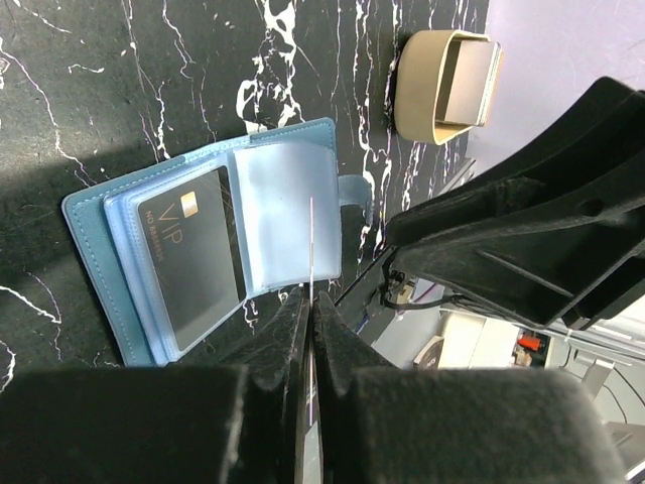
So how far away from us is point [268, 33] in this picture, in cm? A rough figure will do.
21 cm
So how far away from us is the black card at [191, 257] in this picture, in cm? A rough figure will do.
19 cm
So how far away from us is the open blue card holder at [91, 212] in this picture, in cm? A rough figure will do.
15 cm
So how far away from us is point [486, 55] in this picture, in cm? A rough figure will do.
42 cm
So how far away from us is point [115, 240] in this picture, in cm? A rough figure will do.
16 cm
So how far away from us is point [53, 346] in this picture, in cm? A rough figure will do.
16 cm
